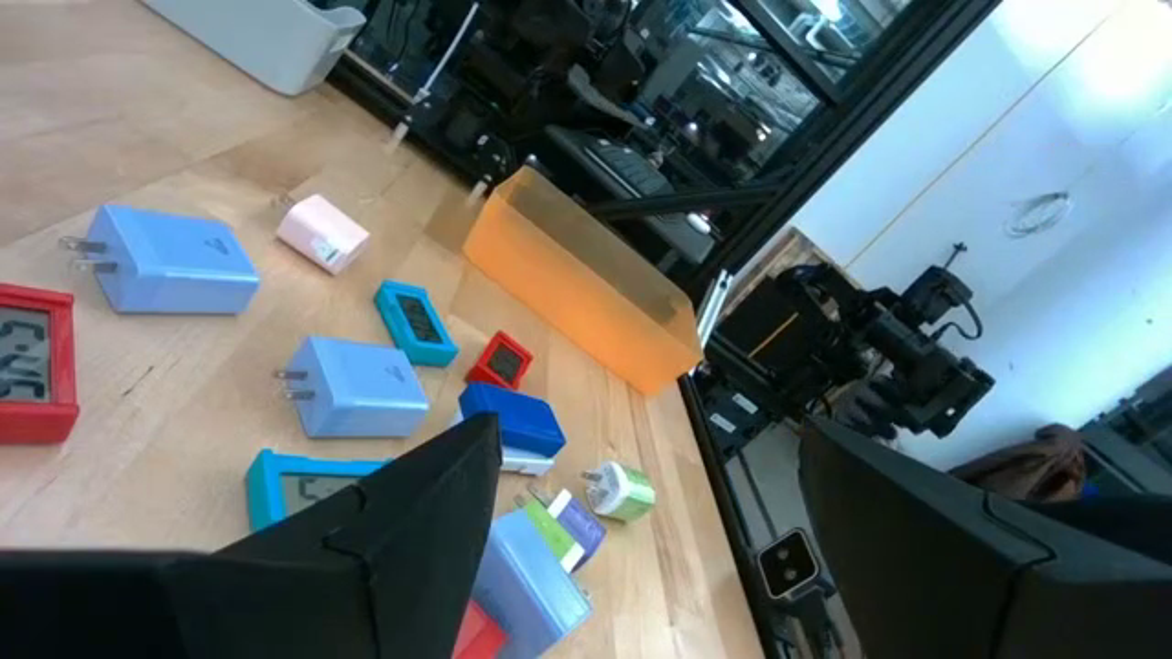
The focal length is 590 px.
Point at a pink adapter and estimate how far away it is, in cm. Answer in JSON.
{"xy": [319, 229], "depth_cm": 37.3}
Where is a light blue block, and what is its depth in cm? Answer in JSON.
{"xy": [368, 403], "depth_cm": 28.6}
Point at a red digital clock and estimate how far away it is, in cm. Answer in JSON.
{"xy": [39, 390], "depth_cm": 20.3}
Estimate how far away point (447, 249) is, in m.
0.536
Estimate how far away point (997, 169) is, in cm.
303.9
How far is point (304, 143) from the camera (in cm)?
50.0
